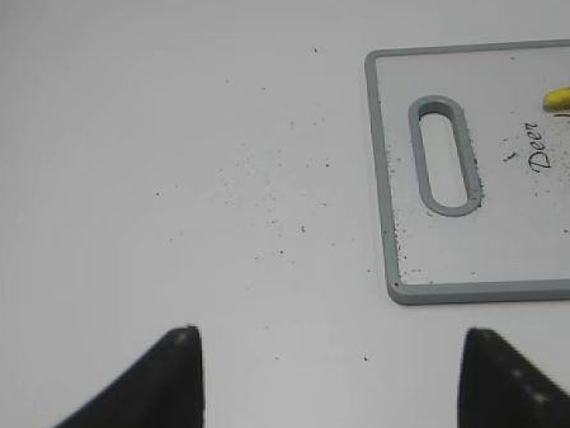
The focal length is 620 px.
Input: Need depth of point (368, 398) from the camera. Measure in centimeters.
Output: roughly 33.8 cm
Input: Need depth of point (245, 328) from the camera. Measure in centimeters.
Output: roughly 37.0 cm
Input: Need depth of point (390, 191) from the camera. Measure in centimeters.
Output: roughly 41.6 cm
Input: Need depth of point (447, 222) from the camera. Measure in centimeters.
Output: roughly 39.6 cm
